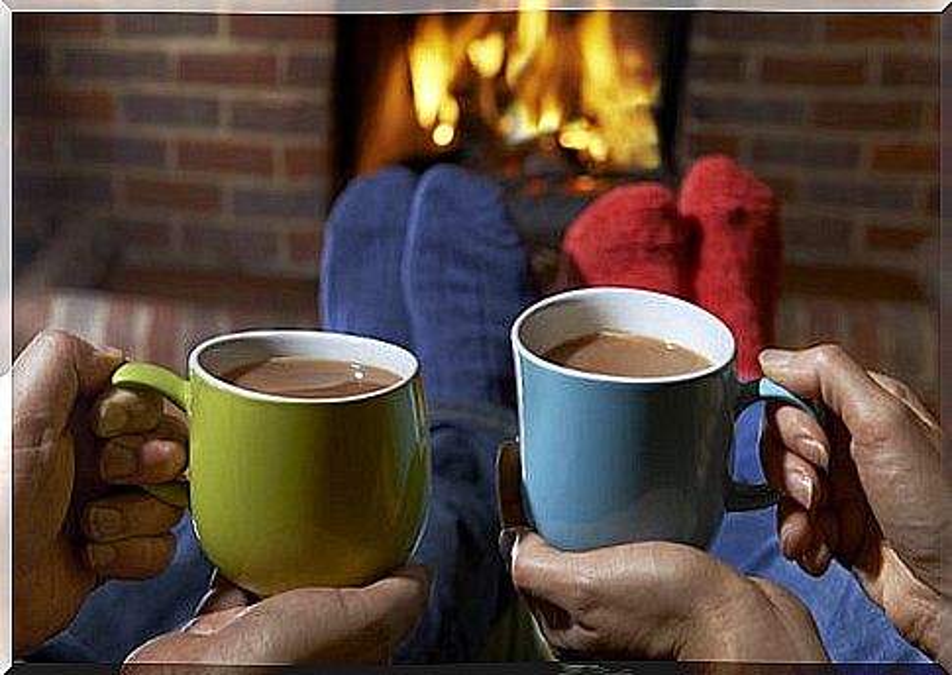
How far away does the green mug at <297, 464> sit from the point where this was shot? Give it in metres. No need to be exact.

approximately 0.83 metres

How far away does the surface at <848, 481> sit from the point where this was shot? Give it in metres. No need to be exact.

approximately 0.85 metres

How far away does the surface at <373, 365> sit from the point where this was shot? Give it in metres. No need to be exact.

approximately 0.85 metres

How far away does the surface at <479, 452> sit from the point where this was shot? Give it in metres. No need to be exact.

approximately 0.87 metres

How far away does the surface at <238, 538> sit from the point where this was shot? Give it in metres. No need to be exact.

approximately 0.84 metres

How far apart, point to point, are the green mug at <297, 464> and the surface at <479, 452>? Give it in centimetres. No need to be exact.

approximately 7 centimetres

